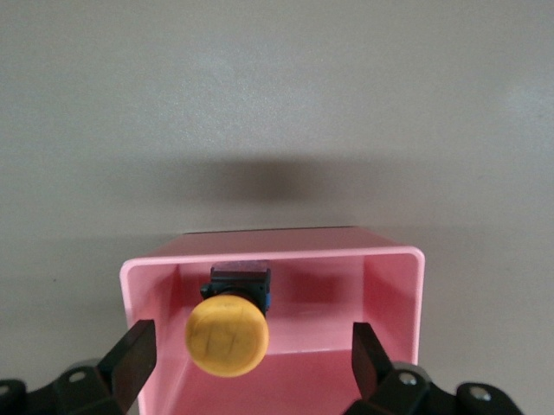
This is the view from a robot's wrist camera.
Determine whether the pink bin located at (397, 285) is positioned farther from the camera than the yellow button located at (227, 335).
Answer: yes
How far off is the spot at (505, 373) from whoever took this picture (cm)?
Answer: approximately 25.8 centimetres
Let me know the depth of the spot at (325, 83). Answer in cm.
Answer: approximately 21.1 centimetres
